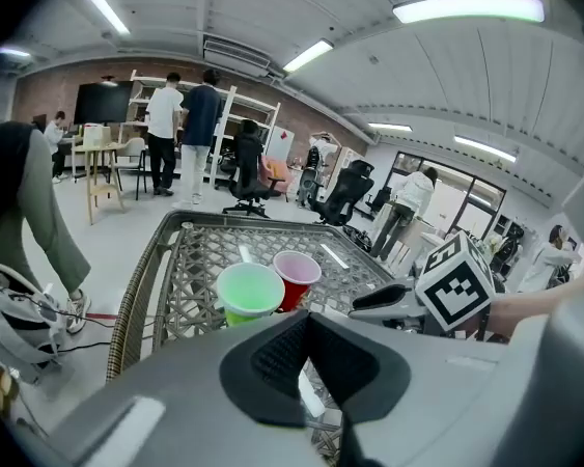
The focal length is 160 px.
- distance camera to pixel 393,277: 1.4 ft
- the green cup seen at 249,290 depth estimate: 0.6 ft
- measured depth of pixel 408,115: 7.5 ft
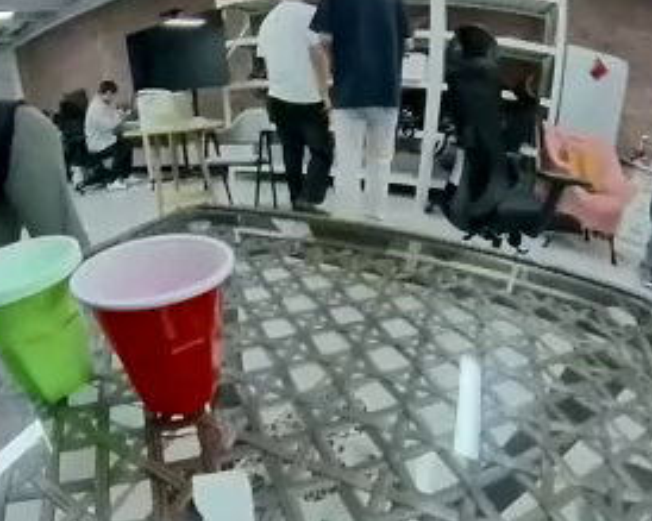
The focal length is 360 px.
- distance camera to the red cup seen at 165,327: 0.4 ft
- pixel 86,191 depth estimate: 13.0 ft
- measured depth of pixel 141,353: 0.5 ft
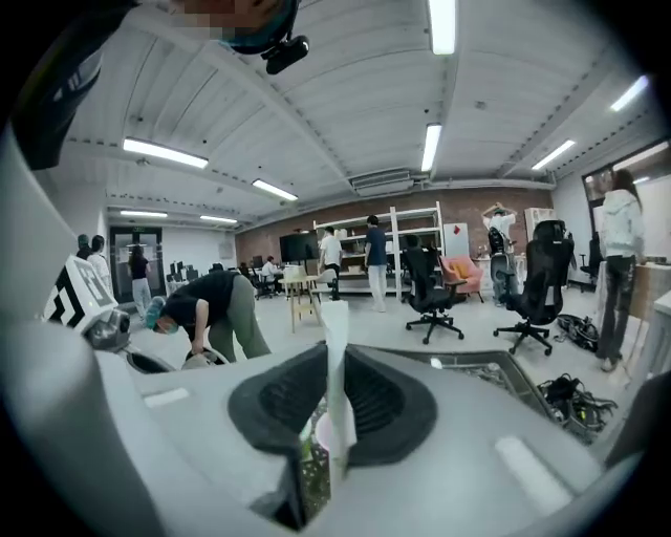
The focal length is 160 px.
- distance camera to pixel 309,162: 9.1 ft
- pixel 253,175 depth estimate: 9.5 ft
- measured depth of pixel 373,279: 8.8 ft
